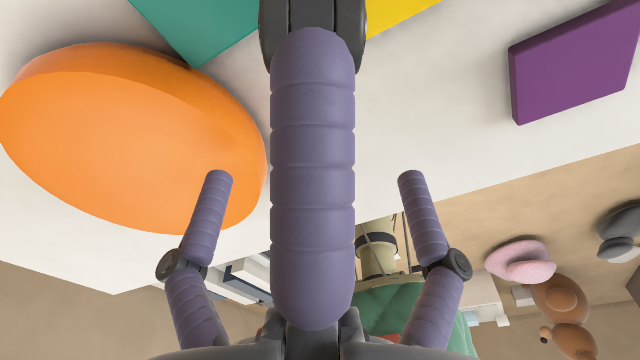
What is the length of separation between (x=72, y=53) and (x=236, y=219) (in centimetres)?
13.7

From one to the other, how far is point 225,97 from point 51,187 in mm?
135

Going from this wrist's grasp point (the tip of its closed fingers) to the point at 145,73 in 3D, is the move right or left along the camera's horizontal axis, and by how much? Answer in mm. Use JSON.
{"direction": "left", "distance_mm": 83}

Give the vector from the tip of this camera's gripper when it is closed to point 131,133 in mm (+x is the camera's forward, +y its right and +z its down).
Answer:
(23, -99, -4)

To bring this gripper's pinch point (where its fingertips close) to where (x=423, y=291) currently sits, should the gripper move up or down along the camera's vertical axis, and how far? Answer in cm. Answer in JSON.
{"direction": "down", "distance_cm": 6.3}

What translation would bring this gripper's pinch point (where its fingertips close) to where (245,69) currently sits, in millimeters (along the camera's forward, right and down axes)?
(33, -40, -42)

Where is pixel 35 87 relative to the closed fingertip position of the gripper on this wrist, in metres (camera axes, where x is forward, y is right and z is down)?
(0.006, -0.133, -0.023)

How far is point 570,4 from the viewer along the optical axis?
14.0 centimetres

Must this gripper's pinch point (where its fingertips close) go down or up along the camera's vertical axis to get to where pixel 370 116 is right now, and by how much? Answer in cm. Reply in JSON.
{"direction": "up", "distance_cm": 2.1}

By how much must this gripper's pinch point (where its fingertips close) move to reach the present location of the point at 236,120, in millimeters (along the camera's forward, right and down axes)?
(36, -46, -14)

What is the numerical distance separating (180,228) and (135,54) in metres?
0.133

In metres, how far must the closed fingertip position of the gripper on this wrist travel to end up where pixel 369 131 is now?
0.078

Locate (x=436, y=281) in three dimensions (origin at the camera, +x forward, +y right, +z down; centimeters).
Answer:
(11.0, 4.5, 3.9)

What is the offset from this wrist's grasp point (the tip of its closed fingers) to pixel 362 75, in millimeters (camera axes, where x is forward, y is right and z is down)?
(36, 27, -40)

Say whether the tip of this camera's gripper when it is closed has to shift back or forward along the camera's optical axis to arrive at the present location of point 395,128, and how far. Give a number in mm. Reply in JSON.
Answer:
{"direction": "forward", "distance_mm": 66}

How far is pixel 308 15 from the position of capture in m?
0.042

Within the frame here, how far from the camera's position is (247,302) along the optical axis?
2.566 m

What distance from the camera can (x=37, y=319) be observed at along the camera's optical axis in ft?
6.148

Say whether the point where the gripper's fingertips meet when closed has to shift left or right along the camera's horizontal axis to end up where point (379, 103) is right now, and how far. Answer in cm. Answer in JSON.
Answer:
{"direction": "right", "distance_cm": 4.0}

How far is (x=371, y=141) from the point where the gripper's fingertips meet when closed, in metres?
0.085
